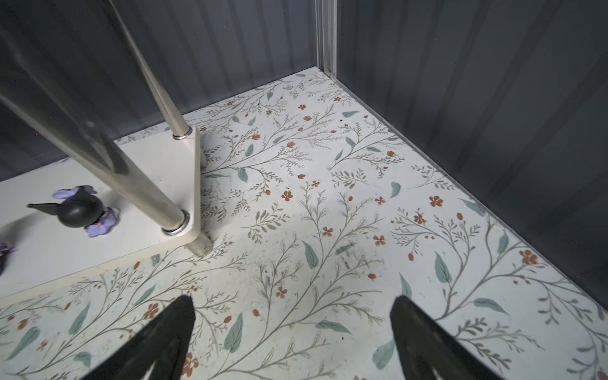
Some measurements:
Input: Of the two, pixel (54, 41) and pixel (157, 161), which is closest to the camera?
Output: Pixel (157, 161).
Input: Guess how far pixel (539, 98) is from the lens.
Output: 21.2 centimeters.
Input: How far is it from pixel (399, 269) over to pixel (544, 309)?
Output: 12.2 centimeters.
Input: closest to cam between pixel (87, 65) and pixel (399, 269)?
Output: Pixel (399, 269).
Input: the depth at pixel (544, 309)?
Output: 19.6 centimeters.
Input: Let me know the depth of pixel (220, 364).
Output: 20.8 centimeters.
